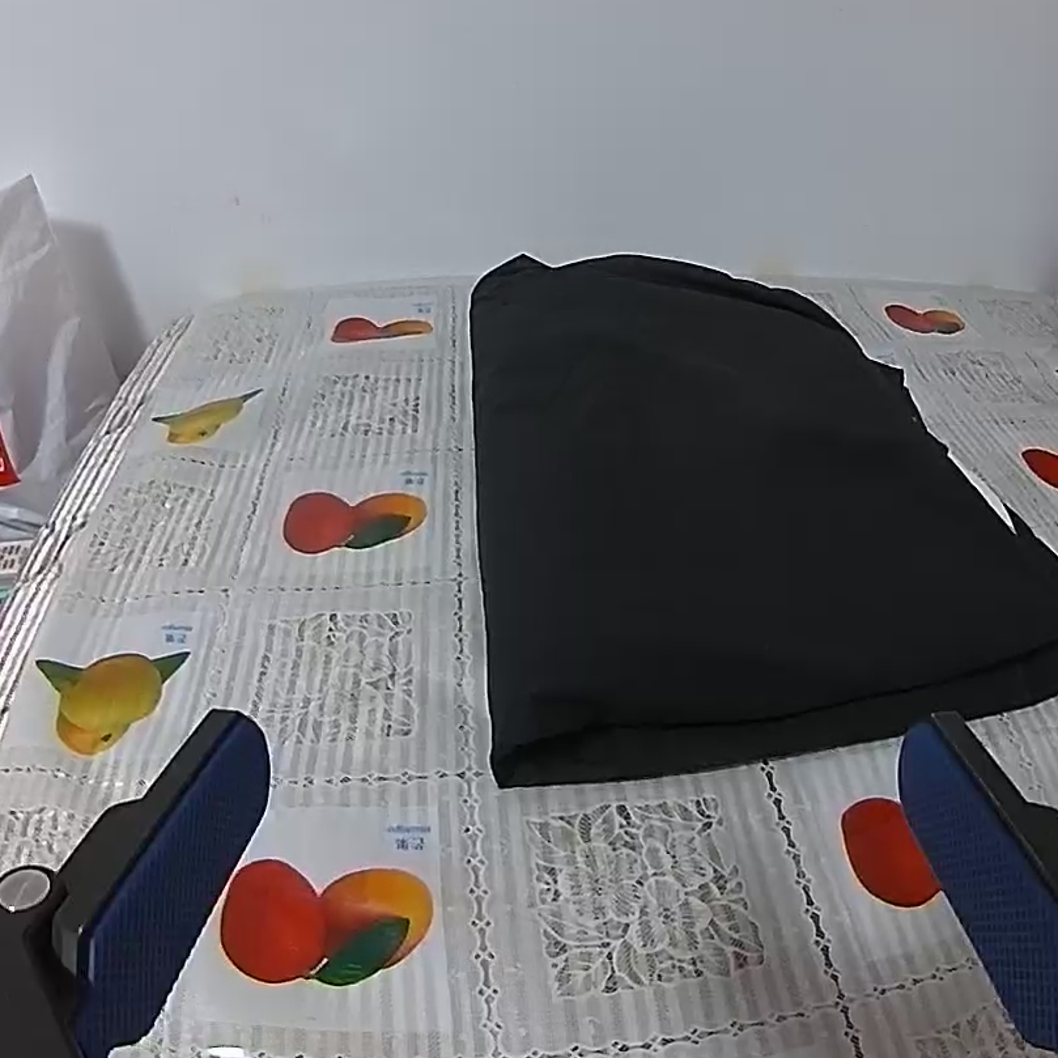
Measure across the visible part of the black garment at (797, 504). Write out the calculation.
Actual size ≈ 25.2 cm
Opposite edges: (476, 525), (980, 493)
Size in the image = √((980 - 476)² + (525 - 493)²) = 505 px
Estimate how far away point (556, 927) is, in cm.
26.4
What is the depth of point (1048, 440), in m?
0.544
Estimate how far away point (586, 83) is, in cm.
64.2
